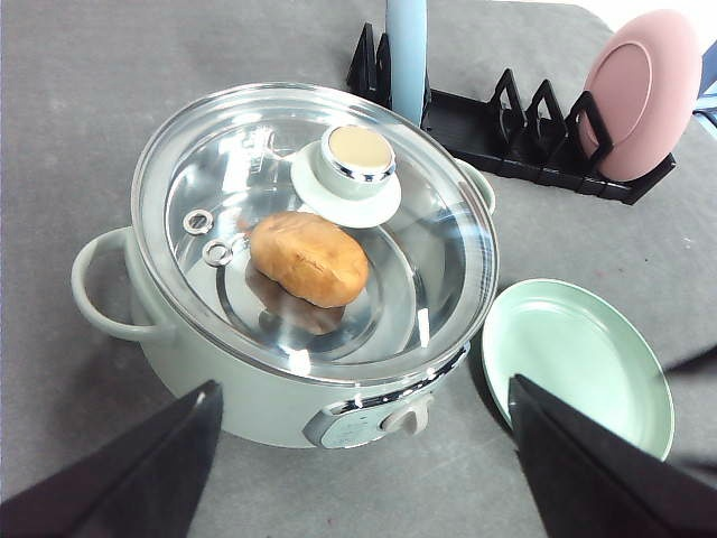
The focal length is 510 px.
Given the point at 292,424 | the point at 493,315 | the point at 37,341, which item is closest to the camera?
the point at 292,424

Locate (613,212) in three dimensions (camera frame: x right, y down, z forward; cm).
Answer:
(32.1, -7.5, 68.3)

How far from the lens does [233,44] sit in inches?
24.81

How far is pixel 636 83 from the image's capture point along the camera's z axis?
58.8 cm

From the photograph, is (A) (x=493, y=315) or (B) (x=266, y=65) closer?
(A) (x=493, y=315)

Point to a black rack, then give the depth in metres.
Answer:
(505, 123), 0.671 metres

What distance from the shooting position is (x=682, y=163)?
818 mm

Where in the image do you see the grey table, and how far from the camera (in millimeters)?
(134, 68), 554 millimeters

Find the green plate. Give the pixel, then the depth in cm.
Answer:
(582, 364), 52.1 cm

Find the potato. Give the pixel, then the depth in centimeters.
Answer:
[308,258], 36.3 centimeters

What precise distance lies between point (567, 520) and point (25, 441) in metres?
0.363

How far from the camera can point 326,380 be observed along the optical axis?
0.902 ft

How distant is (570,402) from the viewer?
0.490 metres

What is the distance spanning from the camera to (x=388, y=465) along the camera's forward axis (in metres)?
0.401

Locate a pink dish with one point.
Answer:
(640,95)

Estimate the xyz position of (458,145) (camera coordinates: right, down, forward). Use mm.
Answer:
(109, -156, 644)

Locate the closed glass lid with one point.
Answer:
(225, 191)

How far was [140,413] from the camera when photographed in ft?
1.205

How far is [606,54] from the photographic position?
0.650m

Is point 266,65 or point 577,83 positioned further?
point 577,83

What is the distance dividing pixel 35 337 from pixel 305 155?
24.5cm

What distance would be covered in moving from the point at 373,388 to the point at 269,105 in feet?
0.737

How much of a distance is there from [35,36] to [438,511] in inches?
24.07
